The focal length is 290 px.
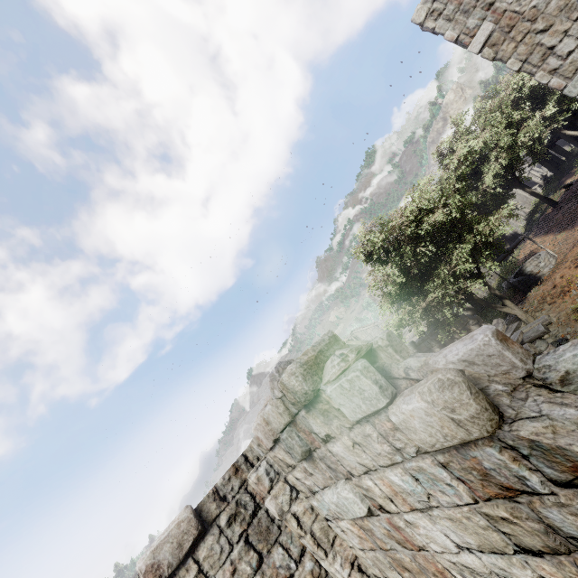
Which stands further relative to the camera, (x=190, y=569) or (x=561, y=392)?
(x=190, y=569)

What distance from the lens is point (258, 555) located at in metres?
4.00

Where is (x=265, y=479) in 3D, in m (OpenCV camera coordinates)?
(-0.35, 2.86, 4.35)

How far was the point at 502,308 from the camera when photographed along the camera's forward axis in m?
11.8

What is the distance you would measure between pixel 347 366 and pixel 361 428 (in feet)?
2.05

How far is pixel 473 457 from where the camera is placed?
194 centimetres

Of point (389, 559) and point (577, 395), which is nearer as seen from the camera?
point (577, 395)

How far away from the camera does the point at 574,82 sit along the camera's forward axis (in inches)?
306

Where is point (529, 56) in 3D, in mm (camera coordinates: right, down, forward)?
(6754, -6526, 8109)

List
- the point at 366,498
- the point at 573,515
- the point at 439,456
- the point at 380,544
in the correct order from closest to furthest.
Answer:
the point at 573,515
the point at 439,456
the point at 366,498
the point at 380,544

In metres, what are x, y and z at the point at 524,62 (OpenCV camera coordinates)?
(6.70, -6.45, 8.23)

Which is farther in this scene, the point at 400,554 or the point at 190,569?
the point at 190,569

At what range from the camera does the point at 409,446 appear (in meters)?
2.31

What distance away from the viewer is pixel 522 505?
1865mm

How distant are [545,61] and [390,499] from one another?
37.8 ft

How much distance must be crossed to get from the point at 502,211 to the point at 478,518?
13.4 metres

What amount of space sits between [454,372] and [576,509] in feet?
3.07

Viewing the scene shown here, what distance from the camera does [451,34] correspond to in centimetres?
890

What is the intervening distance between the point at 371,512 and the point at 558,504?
2035 millimetres

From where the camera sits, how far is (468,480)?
207 cm

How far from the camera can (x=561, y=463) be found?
1579 millimetres

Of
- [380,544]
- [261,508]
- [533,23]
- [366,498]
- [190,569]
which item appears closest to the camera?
[366,498]

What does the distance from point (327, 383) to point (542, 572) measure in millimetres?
1913
